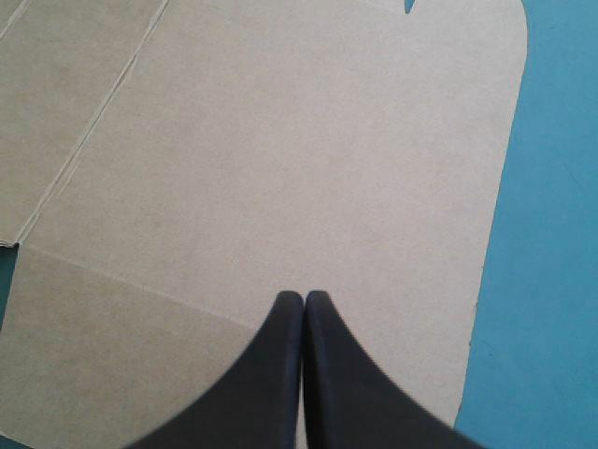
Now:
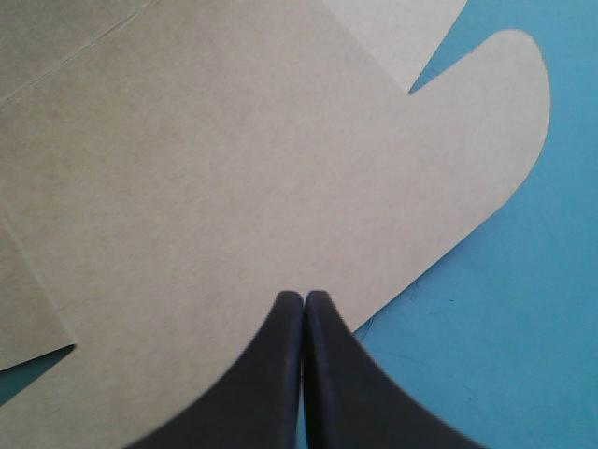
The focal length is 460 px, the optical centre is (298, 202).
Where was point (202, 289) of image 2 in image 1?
[202, 253]
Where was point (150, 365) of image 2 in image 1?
[153, 334]
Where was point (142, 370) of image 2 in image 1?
[144, 340]
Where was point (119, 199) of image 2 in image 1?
[108, 162]
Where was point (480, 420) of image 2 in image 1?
[502, 376]
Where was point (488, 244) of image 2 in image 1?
[506, 192]
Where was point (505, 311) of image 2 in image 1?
[525, 261]
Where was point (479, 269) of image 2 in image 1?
[498, 219]
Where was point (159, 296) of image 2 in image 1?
[157, 263]
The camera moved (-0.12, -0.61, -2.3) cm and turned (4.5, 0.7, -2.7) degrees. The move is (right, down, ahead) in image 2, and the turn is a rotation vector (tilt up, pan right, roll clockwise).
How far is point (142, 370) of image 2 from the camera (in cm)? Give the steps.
Match in image 1: (144, 340)
Lens distortion: small
Without the rotation = (144, 340) rotated by (-4.5, -0.7, 2.7) degrees = (126, 373)
Shift in x = 126 - 142 = -16 px
Pixels from centre = 126 - 298 = -172 px
Depth = (focal length * move right - pixels from centre * move ahead) / shift = (460 * (-0.12) - (-172) * (-2.3)) / (-16) = (-55.2 - 395.6) / (-16) = -450.8 / (-16) = 28.2 cm
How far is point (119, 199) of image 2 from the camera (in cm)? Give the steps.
Match in image 1: (108, 162)
Lens distortion: small
Without the rotation = (108, 162) rotated by (-4.5, -0.7, 2.7) degrees = (104, 189)
Shift in x = 104 - 119 = -15 px
Pixels from centre = 104 - 298 = -194 px
Depth = (focal length * move right - pixels from centre * move ahead) / shift = (460 * (-0.12) - (-194) * (-2.3)) / (-15) = (-55.2 - 446.2) / (-15) = -501.4 / (-15) = 33.4 cm
